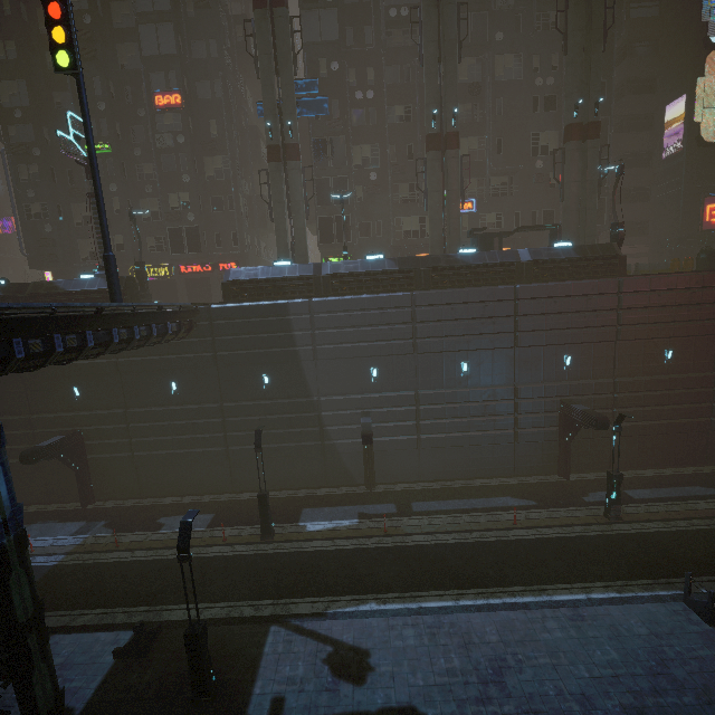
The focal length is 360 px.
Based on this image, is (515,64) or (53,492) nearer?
(53,492)

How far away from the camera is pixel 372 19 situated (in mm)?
28281

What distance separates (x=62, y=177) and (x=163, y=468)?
89.3 feet

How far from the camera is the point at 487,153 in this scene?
2942 centimetres

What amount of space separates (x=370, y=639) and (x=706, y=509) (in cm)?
1831

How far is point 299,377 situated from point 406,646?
14.0 meters

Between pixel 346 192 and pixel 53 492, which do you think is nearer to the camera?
pixel 53 492

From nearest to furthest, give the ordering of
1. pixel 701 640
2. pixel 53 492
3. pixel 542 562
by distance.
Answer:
pixel 701 640
pixel 542 562
pixel 53 492

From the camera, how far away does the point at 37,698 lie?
9.94 meters

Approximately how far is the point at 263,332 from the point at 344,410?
22.5 ft

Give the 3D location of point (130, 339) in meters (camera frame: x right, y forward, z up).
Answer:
(-9.63, 15.14, 0.78)

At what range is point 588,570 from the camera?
1481 centimetres

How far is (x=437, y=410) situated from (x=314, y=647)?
1336cm

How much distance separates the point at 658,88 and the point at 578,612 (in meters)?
41.9

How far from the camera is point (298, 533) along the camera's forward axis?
18.4m

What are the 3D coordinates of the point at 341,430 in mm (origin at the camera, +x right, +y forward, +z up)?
(-1003, 22141, -4532)

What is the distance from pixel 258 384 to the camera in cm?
2194

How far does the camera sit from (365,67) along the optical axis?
95.7 feet

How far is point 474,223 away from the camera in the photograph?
31.0m

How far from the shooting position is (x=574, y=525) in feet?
58.0

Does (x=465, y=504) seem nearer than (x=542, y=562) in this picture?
No

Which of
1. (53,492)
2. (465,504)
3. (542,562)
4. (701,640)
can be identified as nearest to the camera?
(701,640)

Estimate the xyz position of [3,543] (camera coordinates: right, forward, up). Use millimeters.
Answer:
(-9203, 9305, -4841)
